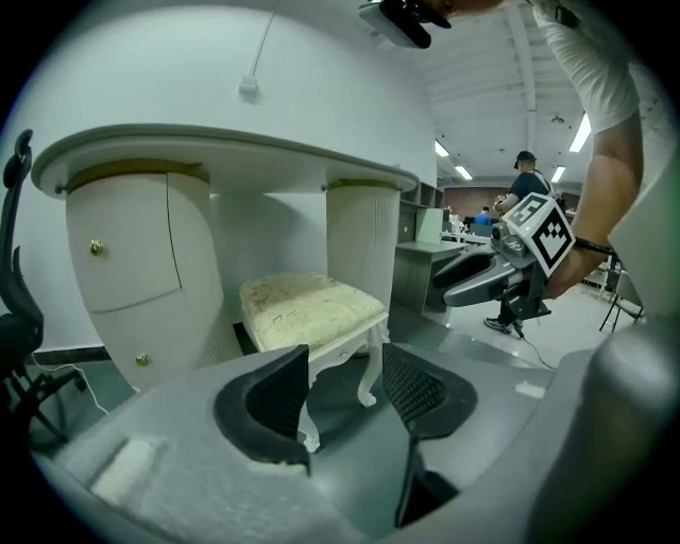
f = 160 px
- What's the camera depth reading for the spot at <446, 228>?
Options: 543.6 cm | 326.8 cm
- 326.8 cm
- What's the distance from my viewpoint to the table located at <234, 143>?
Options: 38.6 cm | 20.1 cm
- 20.1 cm
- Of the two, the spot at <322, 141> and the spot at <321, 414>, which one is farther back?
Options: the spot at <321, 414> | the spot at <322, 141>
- the spot at <322, 141>
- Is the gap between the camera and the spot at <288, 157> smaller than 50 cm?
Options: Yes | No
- Yes
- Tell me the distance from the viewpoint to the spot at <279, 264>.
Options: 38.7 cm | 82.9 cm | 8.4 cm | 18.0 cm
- 82.9 cm
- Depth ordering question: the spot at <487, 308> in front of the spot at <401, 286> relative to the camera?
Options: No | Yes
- No
